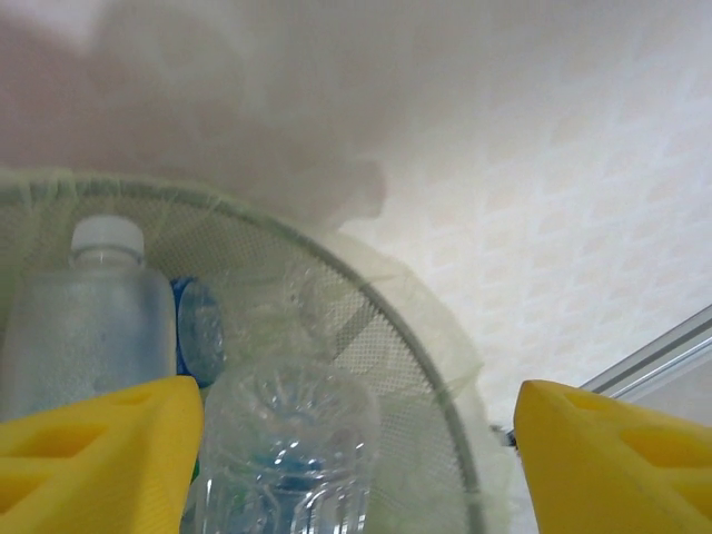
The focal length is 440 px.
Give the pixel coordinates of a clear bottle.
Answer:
(292,439)

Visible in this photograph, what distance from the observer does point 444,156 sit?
31.9 centimetres

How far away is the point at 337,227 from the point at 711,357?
509 millimetres

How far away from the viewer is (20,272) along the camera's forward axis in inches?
6.94

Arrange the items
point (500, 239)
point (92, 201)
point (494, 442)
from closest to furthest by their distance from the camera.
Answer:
point (92, 201), point (494, 442), point (500, 239)

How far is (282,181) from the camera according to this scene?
31.8 cm

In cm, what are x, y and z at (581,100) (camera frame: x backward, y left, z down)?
(-29.9, -15.7, -11.4)

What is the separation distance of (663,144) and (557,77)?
0.395 feet

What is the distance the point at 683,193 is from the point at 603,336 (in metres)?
0.222

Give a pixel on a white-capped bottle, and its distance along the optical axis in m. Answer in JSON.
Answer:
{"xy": [102, 306], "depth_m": 0.166}

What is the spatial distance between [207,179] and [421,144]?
0.154 m

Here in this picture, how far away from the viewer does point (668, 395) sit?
1.852 ft

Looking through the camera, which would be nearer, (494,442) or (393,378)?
(494,442)

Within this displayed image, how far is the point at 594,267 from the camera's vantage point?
43.4 cm

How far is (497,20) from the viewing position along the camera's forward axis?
0.255 metres

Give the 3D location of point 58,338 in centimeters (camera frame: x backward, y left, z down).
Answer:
(-15.5, 10.6, 2.6)

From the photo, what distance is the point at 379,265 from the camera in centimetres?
27.5

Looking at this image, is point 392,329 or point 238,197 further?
point 238,197

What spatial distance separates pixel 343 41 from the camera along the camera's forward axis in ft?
0.833
